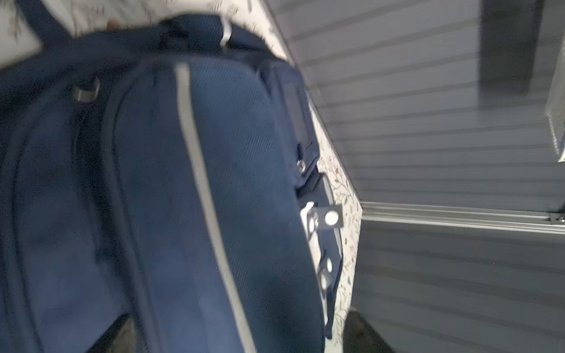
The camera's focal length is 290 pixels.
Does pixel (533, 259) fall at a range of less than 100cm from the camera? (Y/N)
Y

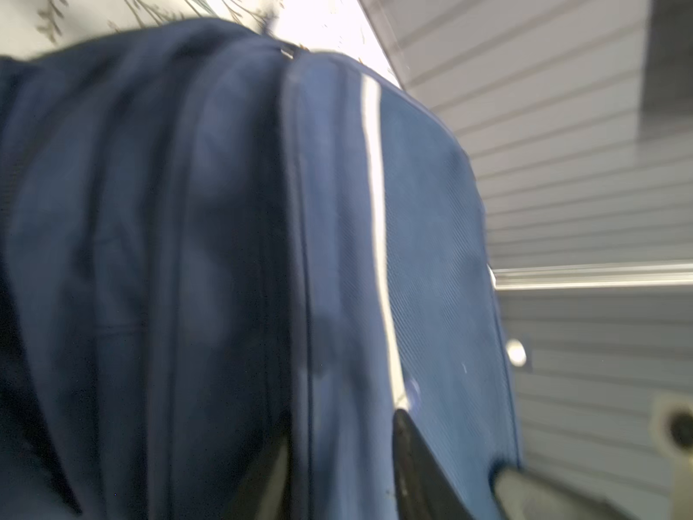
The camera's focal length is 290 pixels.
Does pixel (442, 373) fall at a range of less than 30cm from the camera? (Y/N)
Y

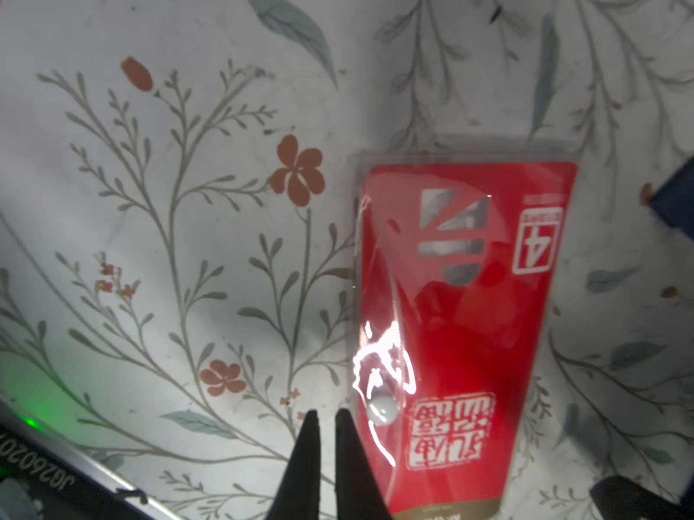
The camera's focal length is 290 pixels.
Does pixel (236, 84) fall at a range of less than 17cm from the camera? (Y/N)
Y

